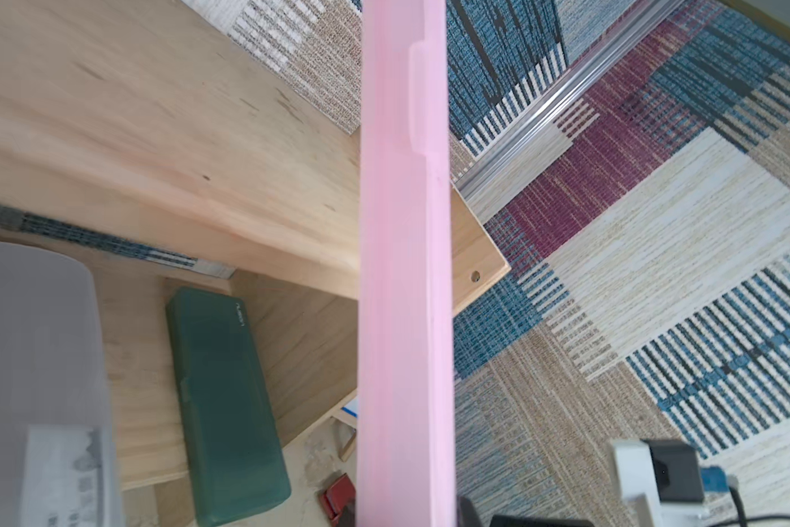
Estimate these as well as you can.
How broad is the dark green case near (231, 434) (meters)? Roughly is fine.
Approximately 0.07 meters

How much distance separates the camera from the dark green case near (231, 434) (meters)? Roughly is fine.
Approximately 0.31 meters

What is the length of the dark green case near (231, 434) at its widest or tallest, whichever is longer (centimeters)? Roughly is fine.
Approximately 19 centimeters

